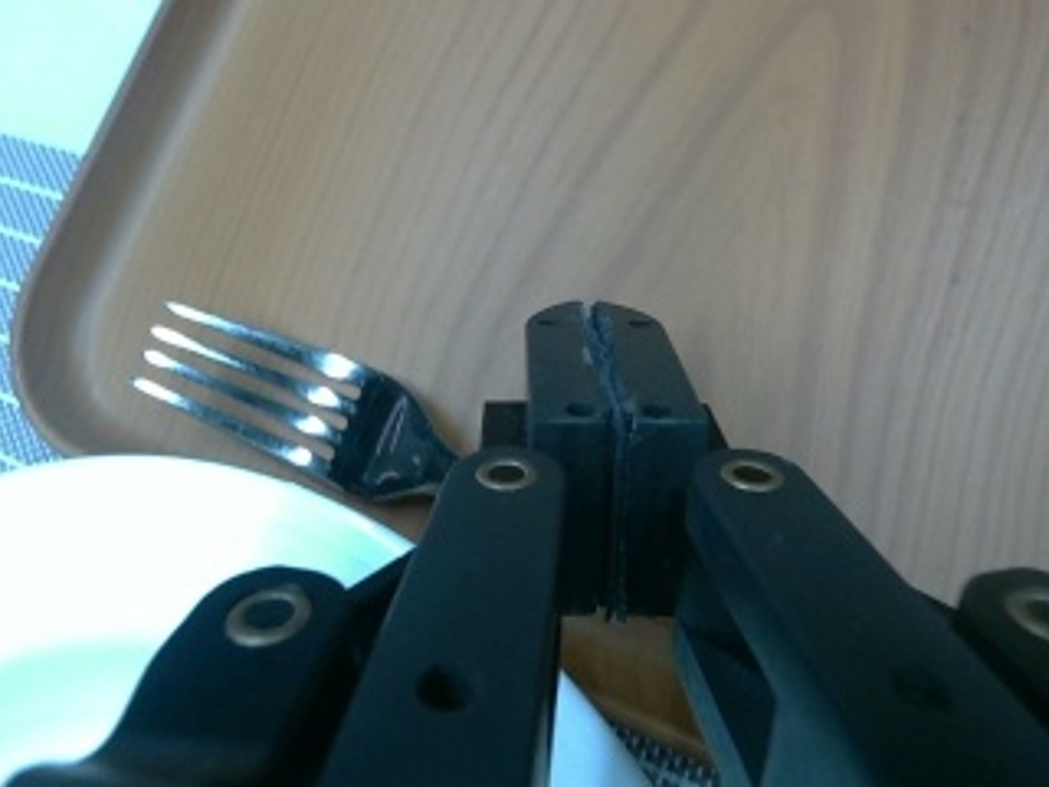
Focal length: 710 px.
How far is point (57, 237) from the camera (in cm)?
15.8
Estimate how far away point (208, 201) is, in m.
0.162
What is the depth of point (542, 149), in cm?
14.4
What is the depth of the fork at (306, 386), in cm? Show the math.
True size ≈ 2.3 cm
Endpoints: (275, 454), (324, 350)
Size in pixels = √((324 - 275)² + (454 - 350)²) = 115 px
Depth = focal length × true size / size in pixels = 710 × 2.3 / 115 = 14.2 cm
